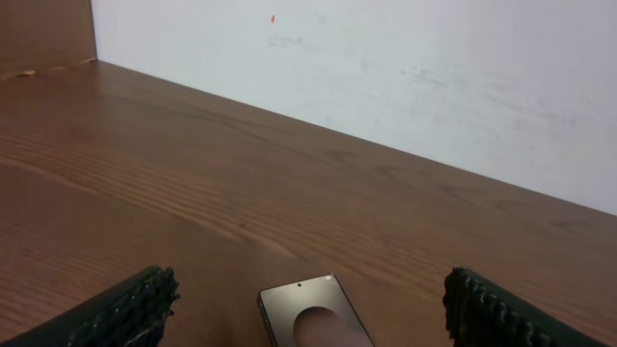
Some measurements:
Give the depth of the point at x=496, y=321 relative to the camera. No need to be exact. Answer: 7 cm
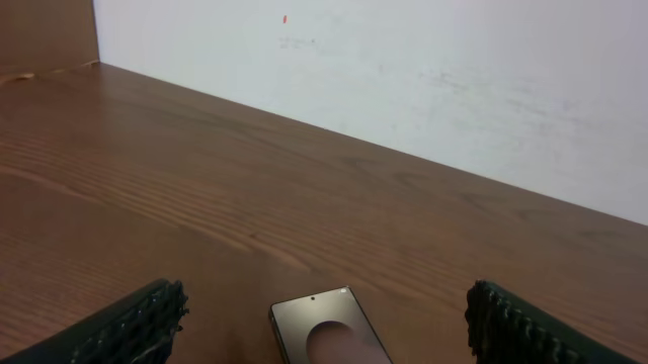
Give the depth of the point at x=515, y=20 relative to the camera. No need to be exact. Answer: 49 cm
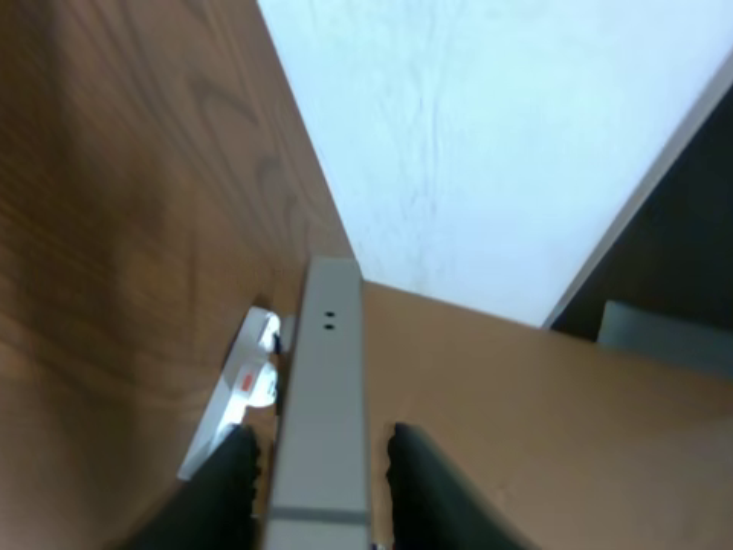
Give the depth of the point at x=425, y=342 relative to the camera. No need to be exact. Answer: 95 cm
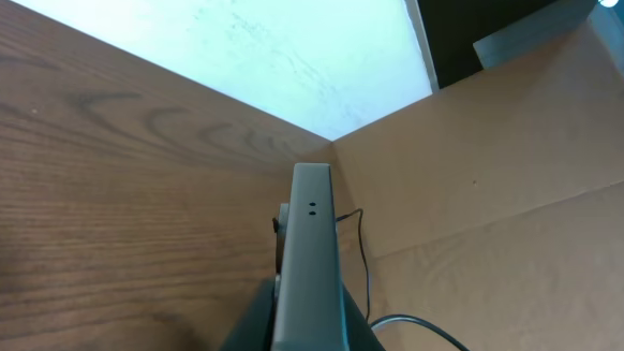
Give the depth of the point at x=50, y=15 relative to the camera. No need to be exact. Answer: 37 cm
